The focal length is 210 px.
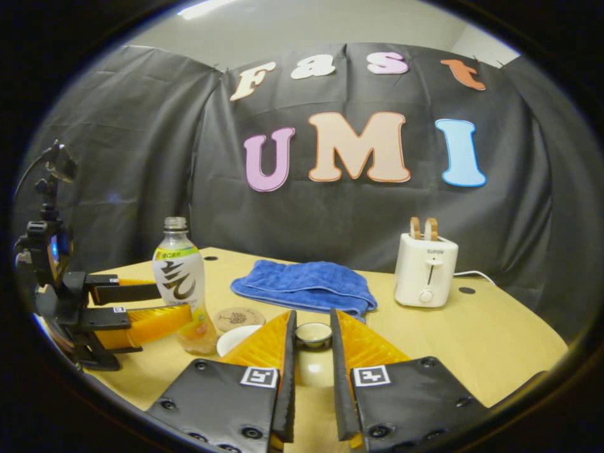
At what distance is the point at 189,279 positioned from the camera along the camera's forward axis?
0.19m

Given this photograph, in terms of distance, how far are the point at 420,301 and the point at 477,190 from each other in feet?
1.50

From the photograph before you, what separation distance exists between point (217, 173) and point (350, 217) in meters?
0.73

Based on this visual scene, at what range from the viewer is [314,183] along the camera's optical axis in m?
0.77

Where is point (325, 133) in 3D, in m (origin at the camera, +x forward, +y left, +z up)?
(0.730, -0.088, 0.421)

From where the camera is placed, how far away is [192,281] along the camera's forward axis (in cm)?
19.3

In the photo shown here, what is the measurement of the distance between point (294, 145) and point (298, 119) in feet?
0.48

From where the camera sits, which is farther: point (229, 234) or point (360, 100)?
point (229, 234)

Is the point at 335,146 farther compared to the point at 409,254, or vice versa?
the point at 335,146

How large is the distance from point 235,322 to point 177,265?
0.20 m

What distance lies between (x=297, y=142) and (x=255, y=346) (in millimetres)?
845

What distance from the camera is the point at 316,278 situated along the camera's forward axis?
0.45 m

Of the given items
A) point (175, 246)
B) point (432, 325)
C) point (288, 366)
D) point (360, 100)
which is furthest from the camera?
point (360, 100)

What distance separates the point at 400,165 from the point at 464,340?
620mm

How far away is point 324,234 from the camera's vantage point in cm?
76.5

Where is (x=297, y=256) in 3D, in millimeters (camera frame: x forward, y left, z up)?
(821, 17, -138)

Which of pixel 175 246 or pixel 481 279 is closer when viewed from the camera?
pixel 175 246

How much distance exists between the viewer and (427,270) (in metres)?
0.35

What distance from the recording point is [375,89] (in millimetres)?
622

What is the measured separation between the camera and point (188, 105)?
886mm

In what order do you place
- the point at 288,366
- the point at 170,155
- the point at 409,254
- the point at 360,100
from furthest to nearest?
the point at 170,155, the point at 360,100, the point at 409,254, the point at 288,366

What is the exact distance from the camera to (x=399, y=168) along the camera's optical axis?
62.0cm

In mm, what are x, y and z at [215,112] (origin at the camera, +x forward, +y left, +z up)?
(962, 531, 770)
